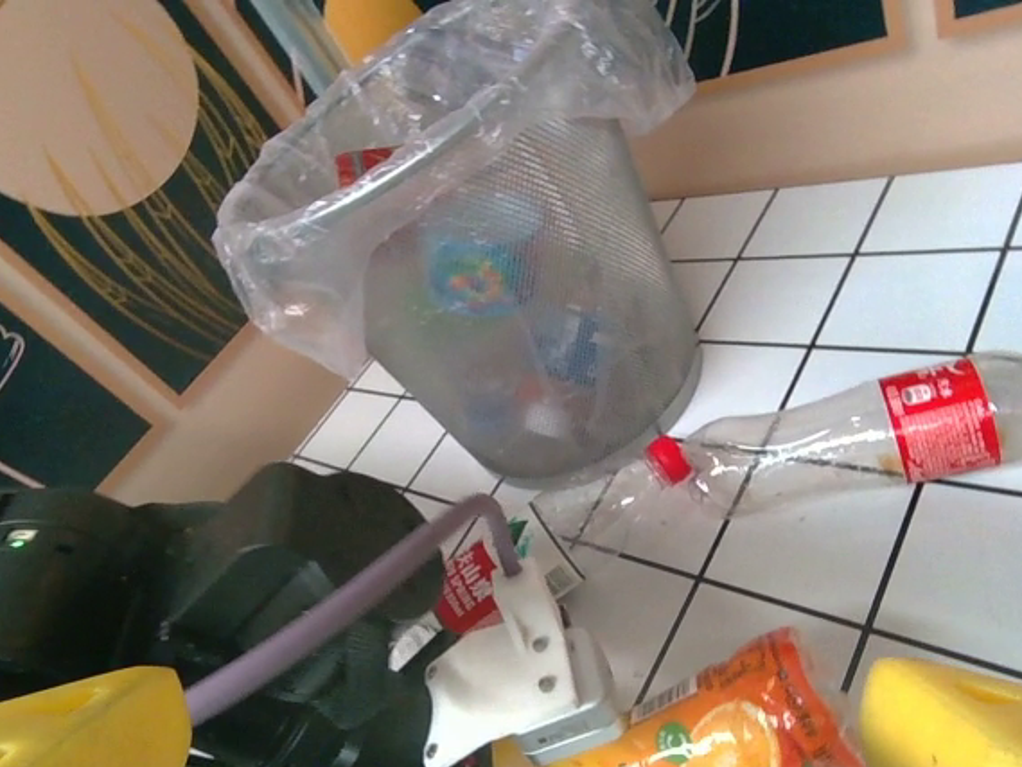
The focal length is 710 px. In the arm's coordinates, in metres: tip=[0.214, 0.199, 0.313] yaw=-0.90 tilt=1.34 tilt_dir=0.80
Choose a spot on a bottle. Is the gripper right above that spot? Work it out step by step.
Bottle: pixel (979, 412)
Where the gripper would land: below the picture
Offset right in the picture: about 0.140 m
Offset up in the picture: about 0.230 m
Picture right, in the arm's axes = (cos(yaw), sin(yaw)) = (cos(-0.90), sin(-0.90)) = (0.622, -0.783)
Picture up, in the arm's axes = (-sin(yaw), cos(yaw)) = (0.783, 0.622)
Move = offset right * picture right + offset up * picture up = 0.140 * (0.622, -0.783) + 0.230 * (0.783, 0.622) = (0.267, 0.033) m
New position = tip + move = (0.214, 0.199) + (0.267, 0.033) = (0.481, 0.232) m
Length of the move = sqrt(0.267^2 + 0.033^2) = 0.269 m
Lined up (within 0.02 m)? 0.269 >= 0.02, so no
